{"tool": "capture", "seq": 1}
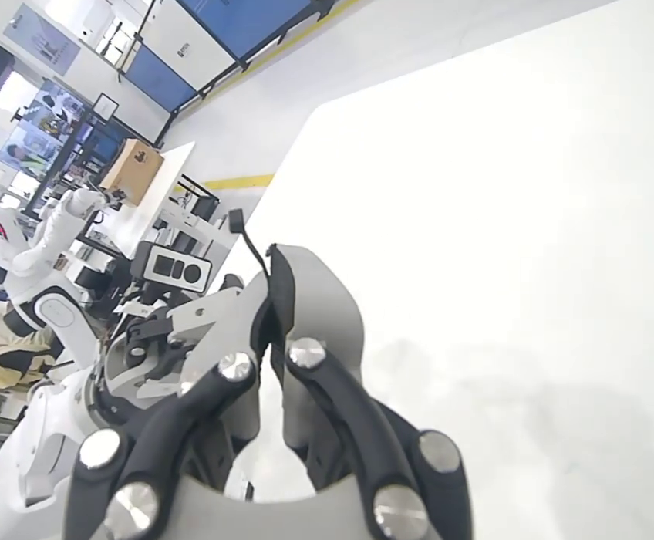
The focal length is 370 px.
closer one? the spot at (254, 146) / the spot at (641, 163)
Pretty sure it's the spot at (641, 163).
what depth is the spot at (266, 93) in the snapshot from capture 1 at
Looks like 2.72 m.
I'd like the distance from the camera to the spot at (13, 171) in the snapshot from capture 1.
Roughly 3.78 m from the viewpoint.
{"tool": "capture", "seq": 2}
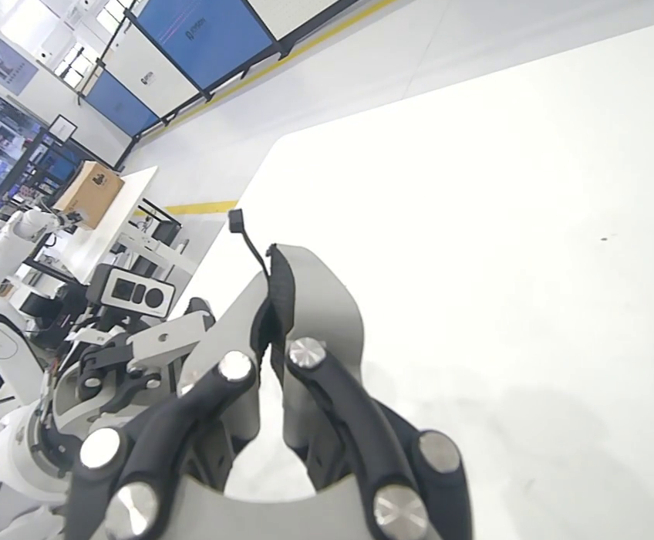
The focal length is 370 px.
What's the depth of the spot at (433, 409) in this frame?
Roughly 0.29 m.
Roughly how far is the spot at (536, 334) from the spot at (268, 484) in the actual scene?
Looks like 0.27 m.
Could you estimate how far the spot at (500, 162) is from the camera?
It's about 0.38 m away.
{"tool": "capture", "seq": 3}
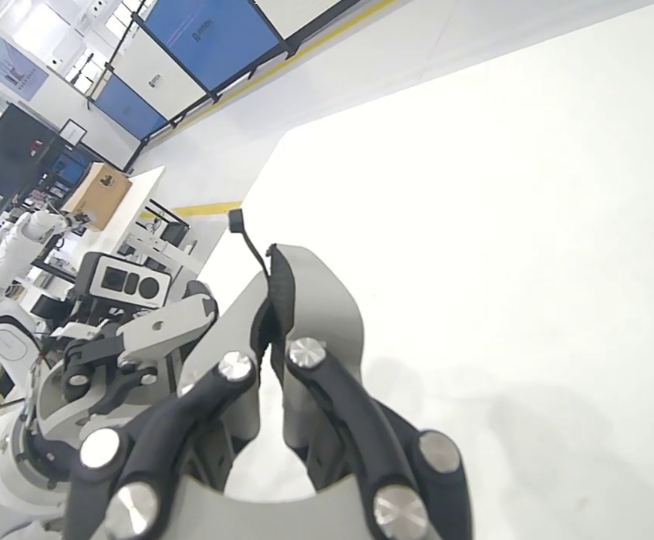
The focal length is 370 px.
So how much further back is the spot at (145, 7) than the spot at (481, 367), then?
by 2.81 m
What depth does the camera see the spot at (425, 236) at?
0.36 m from the camera.
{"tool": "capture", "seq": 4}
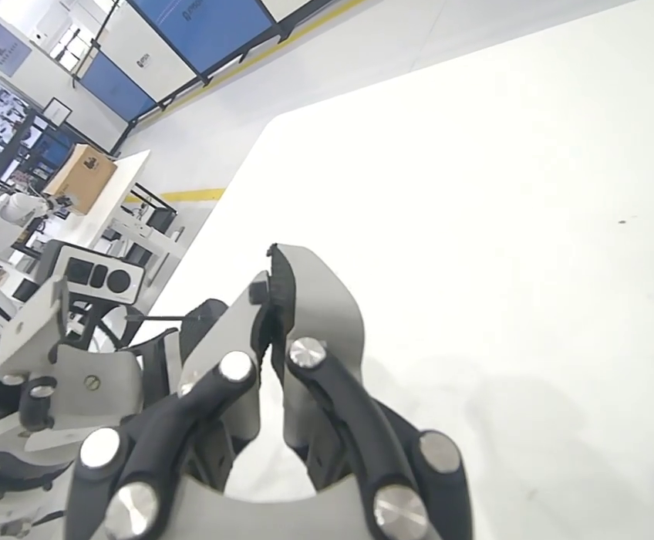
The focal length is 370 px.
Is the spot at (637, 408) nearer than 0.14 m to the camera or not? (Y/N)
N
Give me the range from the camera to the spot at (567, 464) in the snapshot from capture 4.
Roughly 0.21 m.
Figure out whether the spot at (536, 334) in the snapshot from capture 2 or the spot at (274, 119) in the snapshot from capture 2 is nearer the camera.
The spot at (536, 334) in the snapshot from capture 2 is nearer.
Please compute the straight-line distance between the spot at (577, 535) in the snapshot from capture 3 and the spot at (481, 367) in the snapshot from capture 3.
The distance is about 0.10 m.
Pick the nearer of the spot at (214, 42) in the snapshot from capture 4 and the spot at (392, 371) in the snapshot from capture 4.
The nearer one is the spot at (392, 371) in the snapshot from capture 4.
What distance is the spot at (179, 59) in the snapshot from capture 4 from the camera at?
The depth is 3.34 m.
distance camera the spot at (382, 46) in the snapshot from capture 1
The spot at (382, 46) in the snapshot from capture 1 sits about 1.88 m away.
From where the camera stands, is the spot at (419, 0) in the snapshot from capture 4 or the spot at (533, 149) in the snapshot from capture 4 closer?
Closer: the spot at (533, 149) in the snapshot from capture 4
